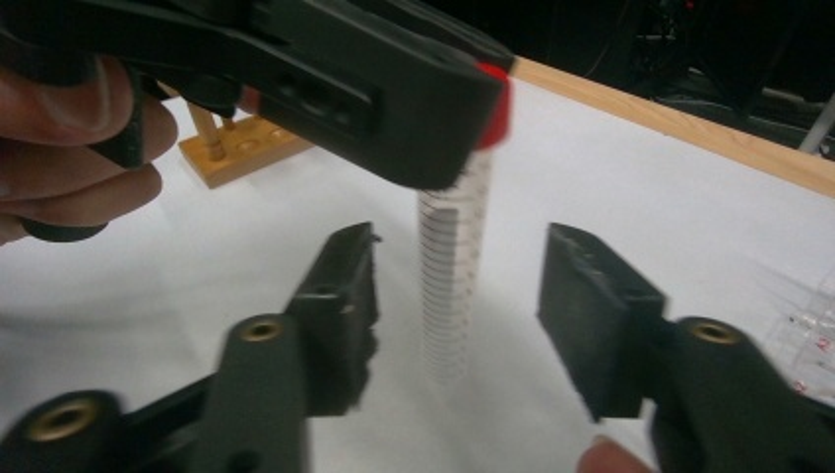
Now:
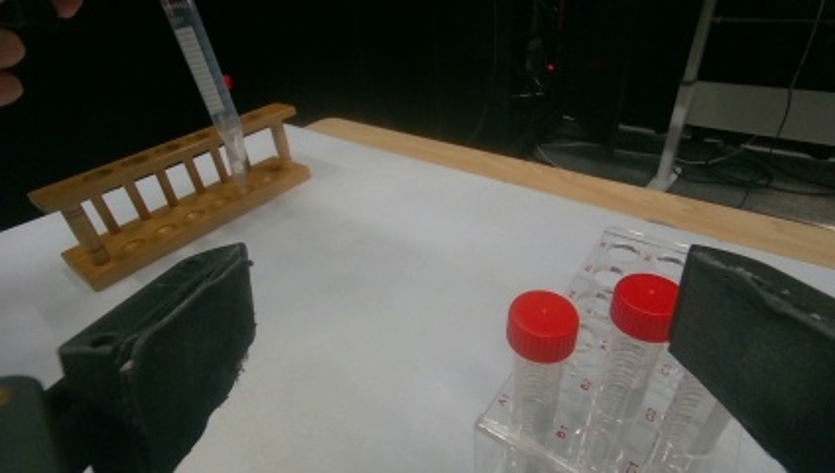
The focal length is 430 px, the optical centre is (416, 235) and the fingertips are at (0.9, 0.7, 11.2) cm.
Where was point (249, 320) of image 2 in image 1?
[669, 370]
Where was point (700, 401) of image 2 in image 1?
out of view
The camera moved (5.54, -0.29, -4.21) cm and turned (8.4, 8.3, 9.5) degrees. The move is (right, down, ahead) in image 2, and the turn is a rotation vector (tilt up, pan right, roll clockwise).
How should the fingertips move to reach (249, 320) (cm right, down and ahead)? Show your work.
Same point in image 1: (669, 370)
Lens distortion: small
Corrected for the turn = (669, 370) rotated by (-8.4, -8.3, -9.5) degrees = (624, 391)
Parallax in x = 624 - 249 = 375 px
Pixels from centre = 624 - 416 = 208 px
Depth = (focal length * move right - pixels from centre * move ahead) / parallax = (430 * 5.54 - 208 * (-4.21)) / 375 = (2382.2 - (-875.68)) / 375 = 3257.88 / 375 = 8.7 cm
Right of the camera = (x - centre x) * depth / focal length = (249 - 416) * 8.7 / 430 = -3.4 cm
Down from the camera = (y - centre y) * depth / focal length = (320 - 235) * 8.7 / 430 = 1.7 cm
Offset = (right, down, depth) - fingertips = (-3.4, 1.7, 8.7) - (0.9, 0.7, 11.2) = (-4.3, 1.0, -2.5) cm
Between the fingers? maybe
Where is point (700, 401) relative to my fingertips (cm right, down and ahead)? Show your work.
Same point in image 1: out of view, so can't triangulate
Estimated depth ≈ 14.2 cm
Right of the camera = (x - centre x) * depth / focal length = (700 - 416) * 14.2 / 430 = 9.4 cm
Down from the camera = (y - centre y) * depth / focal length = (401 - 235) * 14.2 / 430 = 5.5 cm
Offset = (right, down, depth) - fingertips = (9.4, 5.5, 14.2) - (0.9, 0.7, 11.2) = (8.5, 4.8, 3.0) cm
Between the fingers? no
